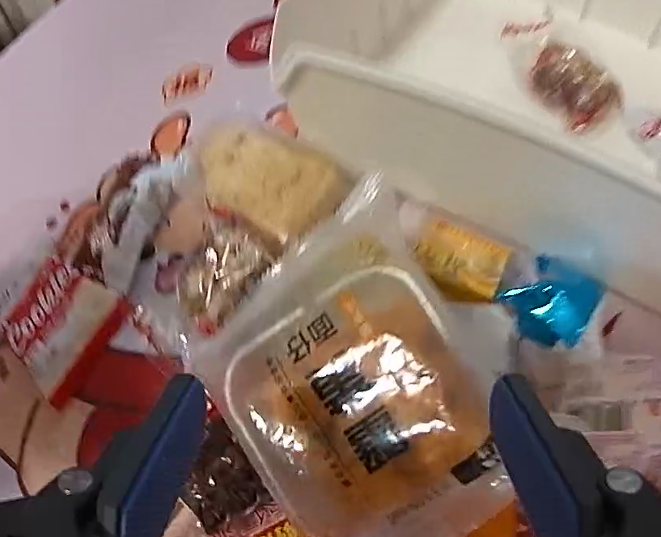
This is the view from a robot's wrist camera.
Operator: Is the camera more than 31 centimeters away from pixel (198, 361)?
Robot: no
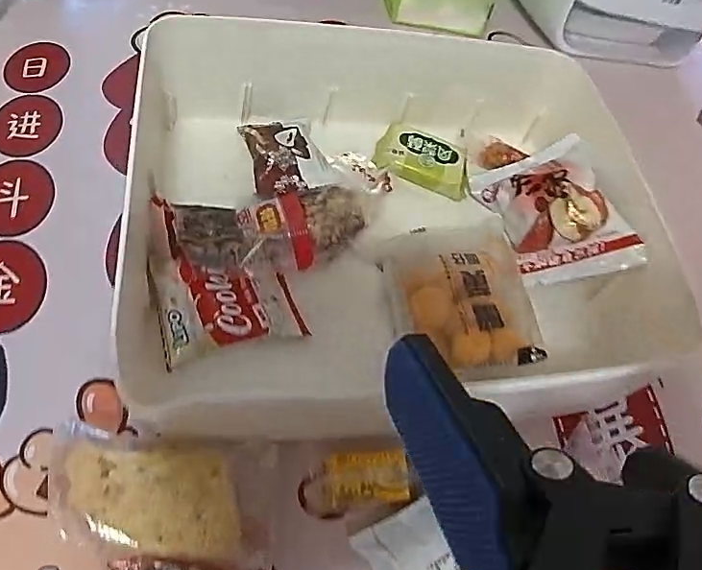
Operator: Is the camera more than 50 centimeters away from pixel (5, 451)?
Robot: no
